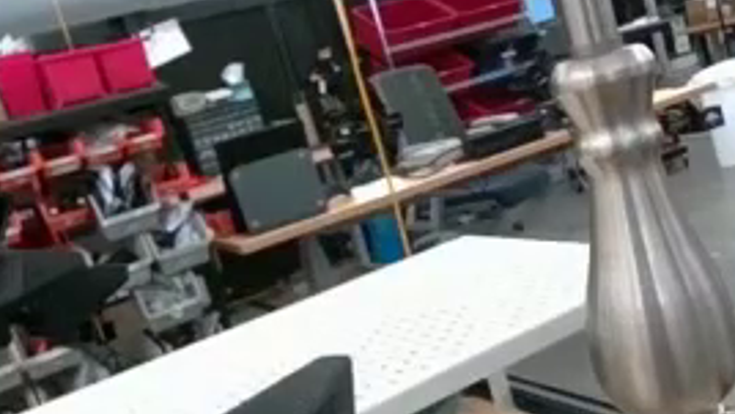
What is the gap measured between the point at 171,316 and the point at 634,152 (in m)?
2.174

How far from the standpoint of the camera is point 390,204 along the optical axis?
2467 mm

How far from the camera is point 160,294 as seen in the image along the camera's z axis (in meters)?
2.363

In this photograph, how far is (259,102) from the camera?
5103 mm

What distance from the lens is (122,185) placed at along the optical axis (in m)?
2.322

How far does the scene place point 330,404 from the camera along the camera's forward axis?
0.091 metres

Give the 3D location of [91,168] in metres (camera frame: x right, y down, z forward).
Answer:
(-0.678, -0.094, 2.304)

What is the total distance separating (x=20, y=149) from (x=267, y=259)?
0.715m

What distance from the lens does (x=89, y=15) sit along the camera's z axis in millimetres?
5083

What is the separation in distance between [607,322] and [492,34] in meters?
5.180

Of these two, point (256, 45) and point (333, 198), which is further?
point (256, 45)

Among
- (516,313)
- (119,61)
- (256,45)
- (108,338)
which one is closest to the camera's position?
(516,313)

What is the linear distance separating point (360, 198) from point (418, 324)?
2078 millimetres

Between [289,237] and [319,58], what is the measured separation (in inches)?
112.09

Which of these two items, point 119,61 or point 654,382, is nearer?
point 654,382

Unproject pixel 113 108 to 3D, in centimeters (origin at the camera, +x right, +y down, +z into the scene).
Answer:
(-62.8, -24.6, 232.1)

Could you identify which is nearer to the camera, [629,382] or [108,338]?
[629,382]

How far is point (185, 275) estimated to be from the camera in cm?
238.6

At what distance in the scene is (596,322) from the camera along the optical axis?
331 millimetres

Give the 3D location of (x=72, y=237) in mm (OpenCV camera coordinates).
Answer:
(-730, 78, 2317)

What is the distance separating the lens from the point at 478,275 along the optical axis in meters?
0.514

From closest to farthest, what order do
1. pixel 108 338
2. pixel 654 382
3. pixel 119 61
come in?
pixel 654 382 < pixel 108 338 < pixel 119 61

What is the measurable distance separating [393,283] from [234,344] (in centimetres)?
10.3
